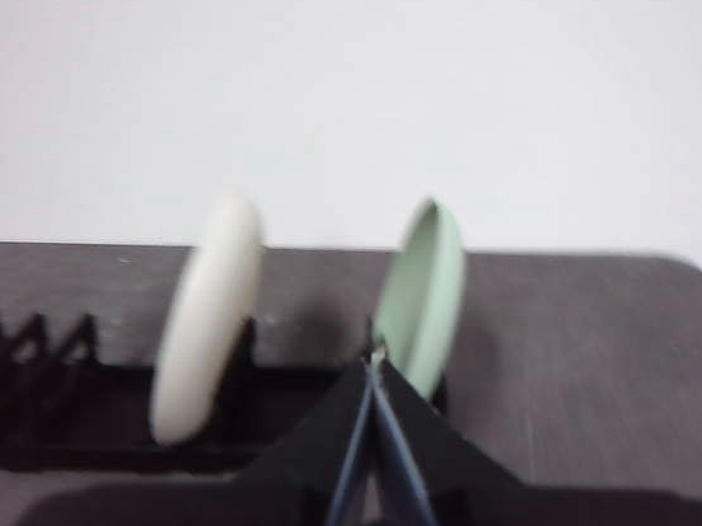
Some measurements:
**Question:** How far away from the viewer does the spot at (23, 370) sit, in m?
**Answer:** That's 0.492 meters.

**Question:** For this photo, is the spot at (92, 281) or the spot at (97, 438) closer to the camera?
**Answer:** It looks like the spot at (97, 438) is nearer.

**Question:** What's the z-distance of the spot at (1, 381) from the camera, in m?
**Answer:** About 0.470 meters.

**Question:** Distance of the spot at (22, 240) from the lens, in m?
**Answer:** About 0.840 meters.

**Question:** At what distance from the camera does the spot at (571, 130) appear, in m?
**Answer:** I'd say 0.724 meters.

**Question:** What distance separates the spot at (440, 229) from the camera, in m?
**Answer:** 0.397 meters, roughly.

